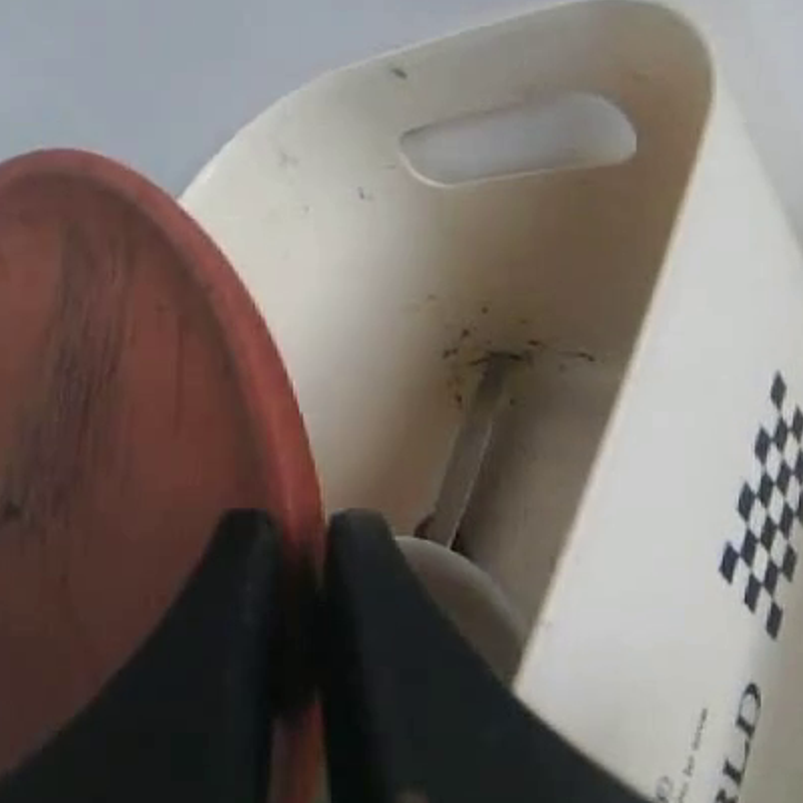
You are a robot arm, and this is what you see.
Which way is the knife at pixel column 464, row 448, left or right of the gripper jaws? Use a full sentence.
The knife at pixel column 464, row 448 lies to the gripper's right.
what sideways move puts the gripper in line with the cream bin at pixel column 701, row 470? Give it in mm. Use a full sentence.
The lateral shift required before the jaws line up with the cream bin at pixel column 701, row 470 is 74 millimeters to the right.
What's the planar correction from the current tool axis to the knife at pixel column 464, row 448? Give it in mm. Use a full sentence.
Aligning the claw with the knife at pixel column 464, row 448 in the end effector's frame takes 63 millimeters to the right and 102 millimeters down.
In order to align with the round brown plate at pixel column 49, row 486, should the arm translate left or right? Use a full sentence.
Relative to my fingers, the round brown plate at pixel column 49, row 486 is on my left.
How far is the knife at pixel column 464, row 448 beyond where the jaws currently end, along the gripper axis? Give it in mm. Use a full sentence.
To be level with the knife at pixel column 464, row 448, the gripper must still advance 222 millimeters.
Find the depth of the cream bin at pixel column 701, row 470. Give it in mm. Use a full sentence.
From the look of it, the cream bin at pixel column 701, row 470 is 183 millimeters from the camera.
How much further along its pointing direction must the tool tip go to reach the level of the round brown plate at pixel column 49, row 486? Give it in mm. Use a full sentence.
The approach-axis offset between the TCP and the round brown plate at pixel column 49, row 486 is 37 millimeters.
